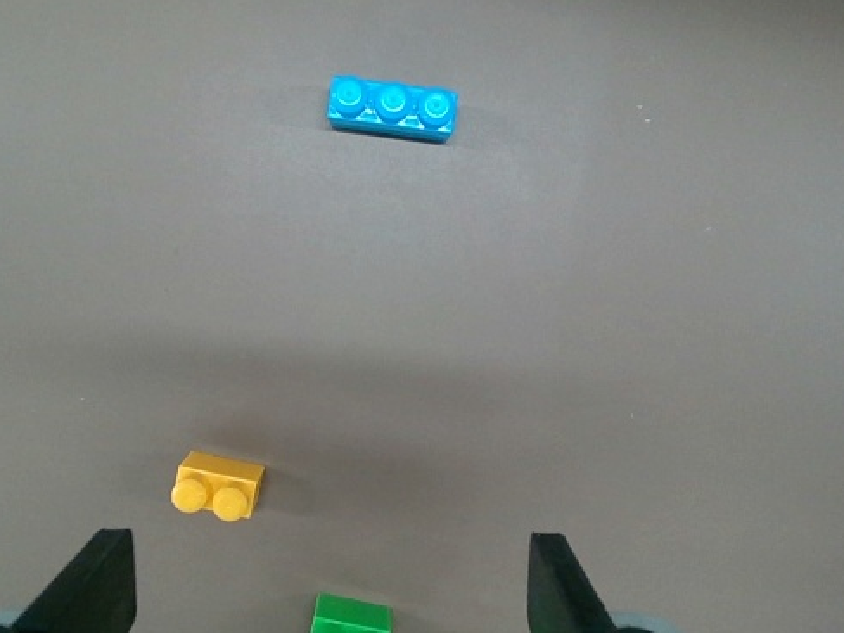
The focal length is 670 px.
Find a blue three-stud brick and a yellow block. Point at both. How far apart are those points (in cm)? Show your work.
Blue three-stud brick: pixel (396, 109), depth ≈ 48.7 cm
Yellow block: pixel (220, 485), depth ≈ 51.7 cm
Offset in the image plane ≈ 31.3 cm
Depth offset = 51.7 - 48.7 = 3.0 cm
Total distance = √(offset in the image plane² + depth offset²) = √(31.3² + 3.0²) = 31.4 cm
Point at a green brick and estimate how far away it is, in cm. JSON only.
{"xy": [350, 628], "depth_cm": 53.0}
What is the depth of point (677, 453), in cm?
56.6
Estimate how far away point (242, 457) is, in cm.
55.9
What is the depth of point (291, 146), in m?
0.539
